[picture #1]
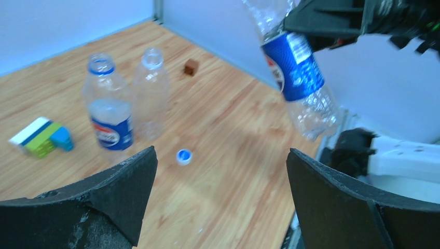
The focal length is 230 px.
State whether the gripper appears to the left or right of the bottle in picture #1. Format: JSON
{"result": "left"}
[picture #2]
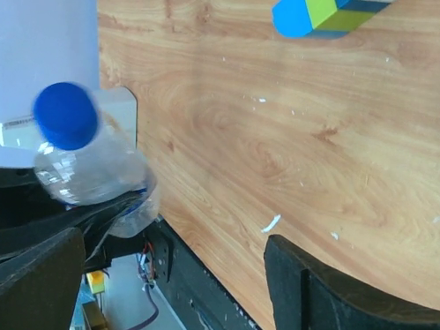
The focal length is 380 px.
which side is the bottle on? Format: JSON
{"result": "left"}
